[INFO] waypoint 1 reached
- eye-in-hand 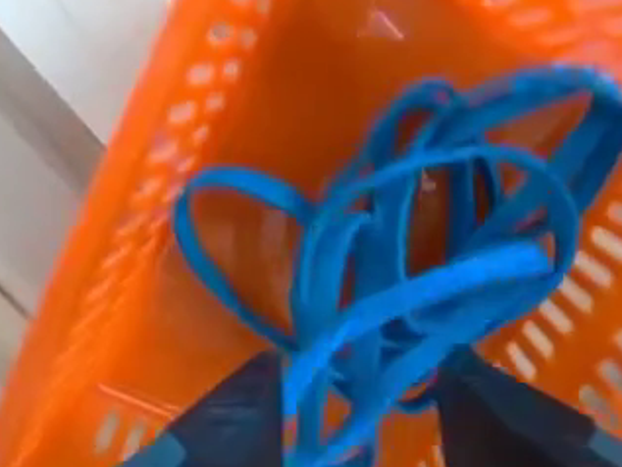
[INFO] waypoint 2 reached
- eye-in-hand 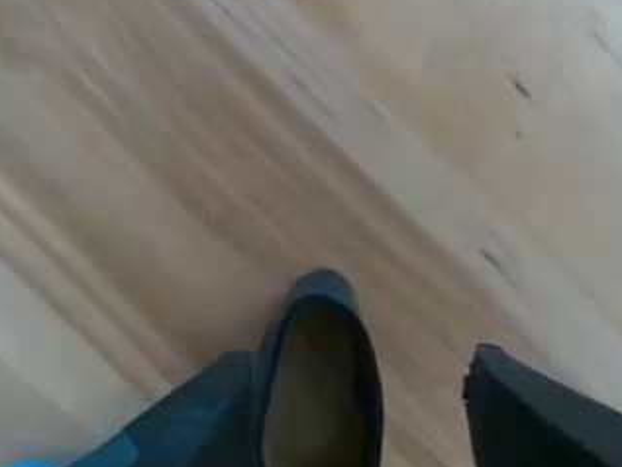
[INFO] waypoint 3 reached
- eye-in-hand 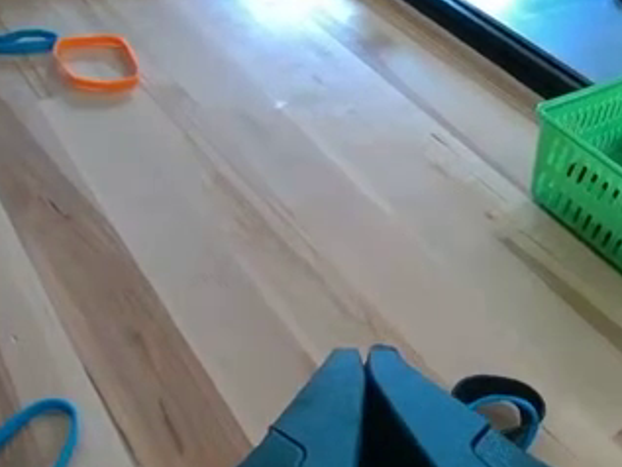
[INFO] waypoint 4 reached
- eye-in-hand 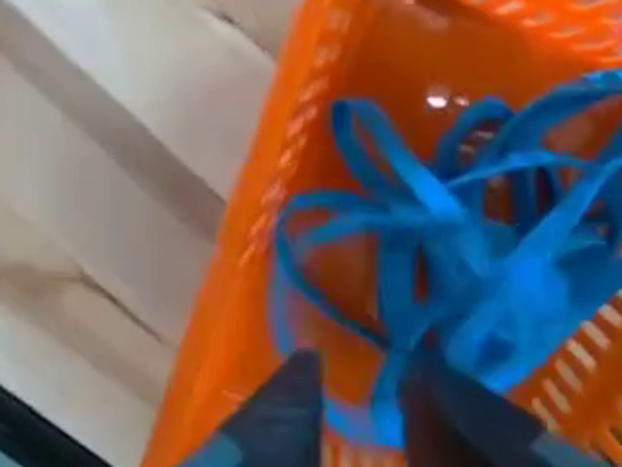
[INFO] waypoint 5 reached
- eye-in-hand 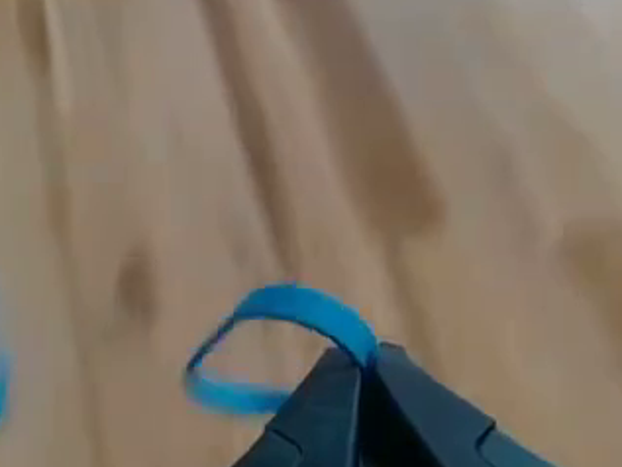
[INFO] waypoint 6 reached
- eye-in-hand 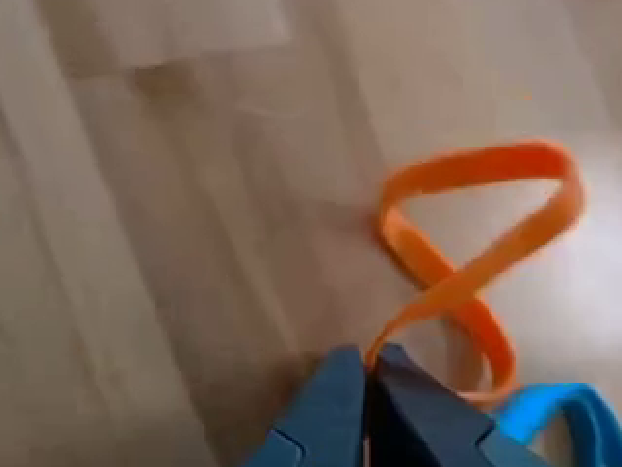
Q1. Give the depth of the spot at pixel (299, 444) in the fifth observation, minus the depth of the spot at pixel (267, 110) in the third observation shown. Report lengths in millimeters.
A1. -346 millimeters

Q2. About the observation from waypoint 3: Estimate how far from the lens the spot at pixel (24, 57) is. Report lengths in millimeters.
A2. 425 millimeters

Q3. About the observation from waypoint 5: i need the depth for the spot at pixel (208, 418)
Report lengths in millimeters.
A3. 260 millimeters

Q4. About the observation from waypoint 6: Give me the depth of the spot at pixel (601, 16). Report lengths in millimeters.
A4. 170 millimeters

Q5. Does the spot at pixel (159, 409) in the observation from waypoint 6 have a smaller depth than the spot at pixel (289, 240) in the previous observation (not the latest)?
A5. Yes

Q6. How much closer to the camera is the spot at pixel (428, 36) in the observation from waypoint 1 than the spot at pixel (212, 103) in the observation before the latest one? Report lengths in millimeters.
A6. 205 millimeters

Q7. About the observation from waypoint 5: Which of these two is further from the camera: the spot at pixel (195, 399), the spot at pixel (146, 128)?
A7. The spot at pixel (146, 128)

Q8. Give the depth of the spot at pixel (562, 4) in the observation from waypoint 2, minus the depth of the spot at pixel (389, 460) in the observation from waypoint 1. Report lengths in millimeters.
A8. -53 millimeters

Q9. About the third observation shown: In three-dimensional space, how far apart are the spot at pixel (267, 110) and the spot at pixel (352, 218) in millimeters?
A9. 108 millimeters

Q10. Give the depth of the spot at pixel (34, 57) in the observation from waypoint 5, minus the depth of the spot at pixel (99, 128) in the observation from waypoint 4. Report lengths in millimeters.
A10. 191 millimeters

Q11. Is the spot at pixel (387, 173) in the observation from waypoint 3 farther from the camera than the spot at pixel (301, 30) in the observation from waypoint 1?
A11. Yes

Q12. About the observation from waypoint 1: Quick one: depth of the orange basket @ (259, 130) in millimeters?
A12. 145 millimeters

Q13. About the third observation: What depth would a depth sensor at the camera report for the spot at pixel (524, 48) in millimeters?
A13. 478 millimeters

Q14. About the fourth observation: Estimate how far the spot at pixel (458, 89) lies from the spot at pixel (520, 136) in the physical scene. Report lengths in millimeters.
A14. 21 millimeters

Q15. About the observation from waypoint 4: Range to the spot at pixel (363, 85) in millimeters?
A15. 160 millimeters

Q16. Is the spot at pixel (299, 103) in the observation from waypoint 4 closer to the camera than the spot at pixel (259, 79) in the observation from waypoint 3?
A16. Yes

